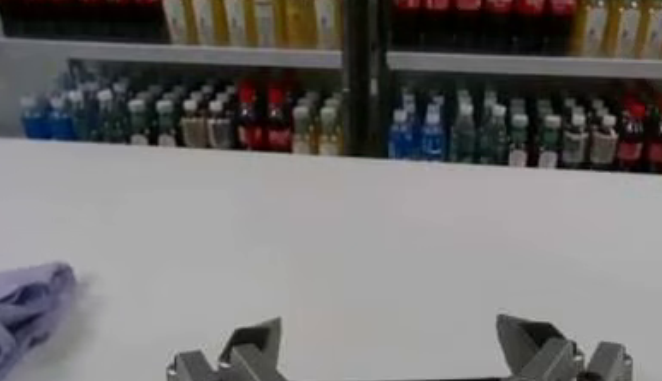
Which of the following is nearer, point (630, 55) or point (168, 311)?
point (168, 311)

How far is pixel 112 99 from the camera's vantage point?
5.161 feet

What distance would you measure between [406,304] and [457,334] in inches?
1.83

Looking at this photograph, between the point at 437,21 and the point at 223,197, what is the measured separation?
0.95m

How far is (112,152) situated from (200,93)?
0.97 m

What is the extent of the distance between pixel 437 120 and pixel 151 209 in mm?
996

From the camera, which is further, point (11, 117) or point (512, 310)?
point (11, 117)

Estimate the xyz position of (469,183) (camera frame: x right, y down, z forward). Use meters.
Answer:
(0.142, -0.007, 0.570)

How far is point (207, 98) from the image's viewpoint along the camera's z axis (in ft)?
5.21

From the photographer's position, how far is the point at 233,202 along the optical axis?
0.55m

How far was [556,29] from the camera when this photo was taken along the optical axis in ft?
4.30

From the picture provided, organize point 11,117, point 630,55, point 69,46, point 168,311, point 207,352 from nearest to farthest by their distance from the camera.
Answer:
1. point 207,352
2. point 168,311
3. point 630,55
4. point 69,46
5. point 11,117

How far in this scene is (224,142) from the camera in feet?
5.07

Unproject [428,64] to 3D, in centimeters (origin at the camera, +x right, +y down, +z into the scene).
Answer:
(23.1, -29.3, 134.1)

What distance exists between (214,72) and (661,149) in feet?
4.04

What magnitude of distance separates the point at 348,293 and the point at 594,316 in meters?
0.18

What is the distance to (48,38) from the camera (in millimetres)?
1512

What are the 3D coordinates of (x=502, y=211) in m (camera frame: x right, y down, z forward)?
(0.160, 0.019, 0.516)

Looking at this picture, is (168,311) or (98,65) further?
(98,65)

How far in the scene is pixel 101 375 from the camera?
35.5 cm

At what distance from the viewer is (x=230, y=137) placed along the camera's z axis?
154.4cm

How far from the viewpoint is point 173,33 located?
1462 mm

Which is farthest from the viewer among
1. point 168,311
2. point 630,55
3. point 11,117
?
point 11,117
